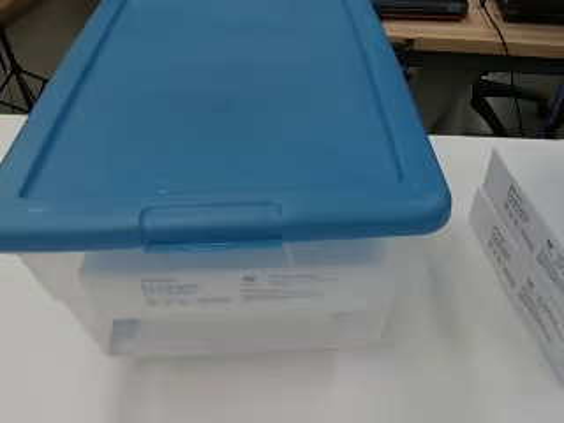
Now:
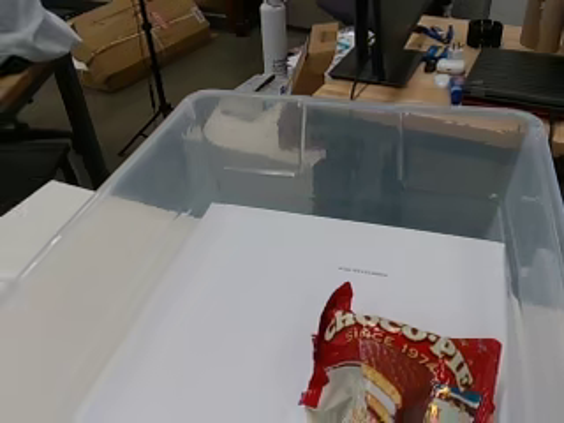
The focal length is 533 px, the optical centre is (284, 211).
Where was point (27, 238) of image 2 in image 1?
out of view
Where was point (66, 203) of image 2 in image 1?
out of view
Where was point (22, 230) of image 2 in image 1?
out of view
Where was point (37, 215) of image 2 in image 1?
out of view
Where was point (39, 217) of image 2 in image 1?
out of view
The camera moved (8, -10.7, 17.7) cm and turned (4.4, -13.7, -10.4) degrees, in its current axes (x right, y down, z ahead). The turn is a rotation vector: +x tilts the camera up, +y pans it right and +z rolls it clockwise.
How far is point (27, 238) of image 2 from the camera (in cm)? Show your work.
In image 1: out of view, so can't triangulate
Estimated depth ≈ 64.9 cm
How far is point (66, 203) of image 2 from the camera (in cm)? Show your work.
In image 1: out of view, so can't triangulate
Estimated depth ≈ 70.3 cm
